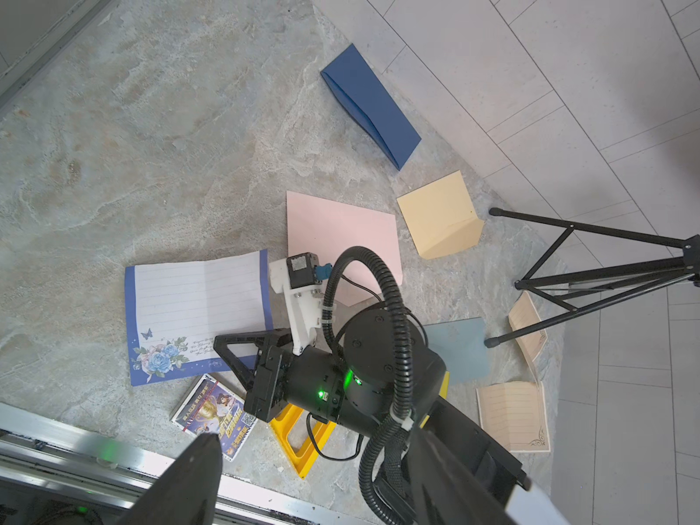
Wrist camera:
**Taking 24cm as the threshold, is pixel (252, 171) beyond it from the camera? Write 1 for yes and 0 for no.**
1

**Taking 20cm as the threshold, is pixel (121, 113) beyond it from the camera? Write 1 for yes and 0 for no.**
1

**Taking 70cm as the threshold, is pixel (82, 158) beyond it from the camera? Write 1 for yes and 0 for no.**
0

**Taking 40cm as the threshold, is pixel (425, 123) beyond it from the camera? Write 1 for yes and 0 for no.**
1

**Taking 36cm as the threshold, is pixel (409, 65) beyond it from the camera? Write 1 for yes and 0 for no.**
1

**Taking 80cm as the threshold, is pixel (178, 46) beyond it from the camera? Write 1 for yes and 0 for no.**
0

